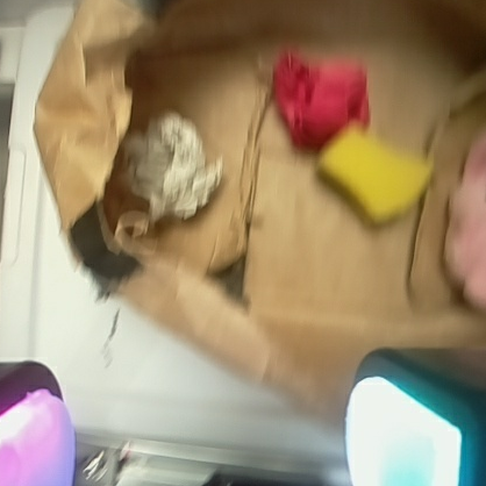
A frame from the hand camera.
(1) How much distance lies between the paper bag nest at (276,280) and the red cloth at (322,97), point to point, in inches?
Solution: ~4 inches
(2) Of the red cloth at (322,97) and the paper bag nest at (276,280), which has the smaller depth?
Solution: The red cloth is closer.
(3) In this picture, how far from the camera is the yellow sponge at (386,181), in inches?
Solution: 8 inches, roughly.
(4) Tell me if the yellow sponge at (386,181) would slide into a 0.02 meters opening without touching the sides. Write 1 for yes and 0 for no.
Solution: 0
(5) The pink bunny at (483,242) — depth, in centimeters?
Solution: About 20 centimeters.
